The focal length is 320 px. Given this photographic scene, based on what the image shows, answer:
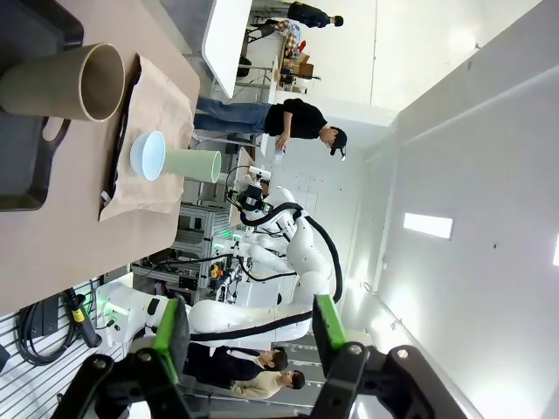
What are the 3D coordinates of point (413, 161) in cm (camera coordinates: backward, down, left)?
(-369.2, -69.5, -177.4)

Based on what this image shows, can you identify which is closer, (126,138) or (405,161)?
(126,138)

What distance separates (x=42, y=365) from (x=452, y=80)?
390.8 cm

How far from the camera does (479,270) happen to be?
212.4 centimetres

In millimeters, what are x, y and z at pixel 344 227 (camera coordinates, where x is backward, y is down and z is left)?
(-5155, 186, -1189)

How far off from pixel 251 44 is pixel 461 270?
13.242 feet

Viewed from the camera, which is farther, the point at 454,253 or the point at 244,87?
the point at 244,87

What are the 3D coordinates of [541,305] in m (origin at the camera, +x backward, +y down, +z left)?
(-1.374, 0.541, -1.632)

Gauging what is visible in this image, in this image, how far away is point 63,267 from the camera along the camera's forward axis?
475 mm

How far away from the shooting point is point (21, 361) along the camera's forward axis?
48.2 centimetres

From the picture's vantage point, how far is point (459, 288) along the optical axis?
7.693ft

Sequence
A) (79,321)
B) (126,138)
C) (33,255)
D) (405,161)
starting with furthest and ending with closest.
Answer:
1. (405,161)
2. (79,321)
3. (126,138)
4. (33,255)

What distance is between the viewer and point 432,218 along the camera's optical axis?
9.894 feet

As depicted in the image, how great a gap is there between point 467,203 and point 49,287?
2.946 metres

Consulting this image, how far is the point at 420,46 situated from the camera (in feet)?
12.690

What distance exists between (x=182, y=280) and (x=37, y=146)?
92.75 inches

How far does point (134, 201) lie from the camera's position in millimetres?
690

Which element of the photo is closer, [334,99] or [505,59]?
[505,59]

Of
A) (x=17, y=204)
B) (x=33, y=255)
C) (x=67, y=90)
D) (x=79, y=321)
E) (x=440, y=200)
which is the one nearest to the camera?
(x=67, y=90)

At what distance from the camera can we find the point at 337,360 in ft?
0.309

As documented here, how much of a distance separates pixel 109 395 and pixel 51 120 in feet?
1.516

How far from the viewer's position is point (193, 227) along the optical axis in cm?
298.9
